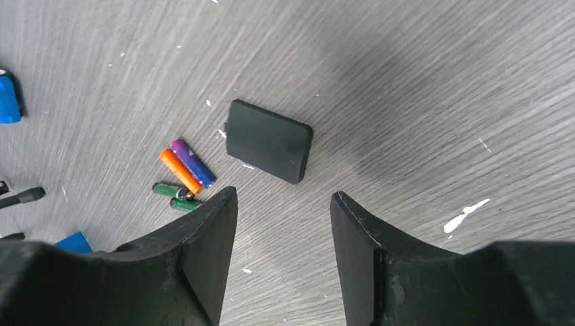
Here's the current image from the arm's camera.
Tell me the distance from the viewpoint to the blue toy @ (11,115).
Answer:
33.8 centimetres
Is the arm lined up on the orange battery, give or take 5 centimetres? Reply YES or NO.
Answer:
NO
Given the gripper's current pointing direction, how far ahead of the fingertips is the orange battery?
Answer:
6.7 centimetres
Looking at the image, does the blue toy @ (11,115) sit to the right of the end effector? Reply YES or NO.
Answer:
NO
